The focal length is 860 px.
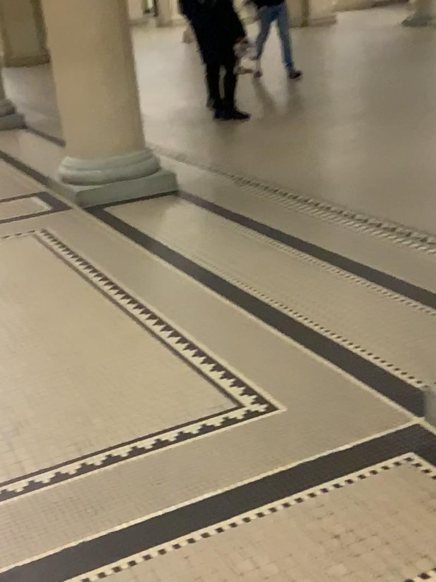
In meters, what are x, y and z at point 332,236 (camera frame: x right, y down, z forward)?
(0.60, -0.28, 4.50)

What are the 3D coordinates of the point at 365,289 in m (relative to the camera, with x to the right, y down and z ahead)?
(0.64, -0.01, 3.74)

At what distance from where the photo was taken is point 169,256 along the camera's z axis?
442cm

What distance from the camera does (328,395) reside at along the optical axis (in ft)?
9.36

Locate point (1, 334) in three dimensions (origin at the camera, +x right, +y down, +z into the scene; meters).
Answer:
(-0.92, 0.18, 3.67)

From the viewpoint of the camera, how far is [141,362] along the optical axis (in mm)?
3260

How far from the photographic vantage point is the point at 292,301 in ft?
12.1

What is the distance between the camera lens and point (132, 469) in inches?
101

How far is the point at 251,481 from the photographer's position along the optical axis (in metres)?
2.42

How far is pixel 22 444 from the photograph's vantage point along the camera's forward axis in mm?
2749

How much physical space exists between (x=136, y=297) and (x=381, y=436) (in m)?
1.64

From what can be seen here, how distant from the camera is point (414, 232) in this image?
4.43 metres

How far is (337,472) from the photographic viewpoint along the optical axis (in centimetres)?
241
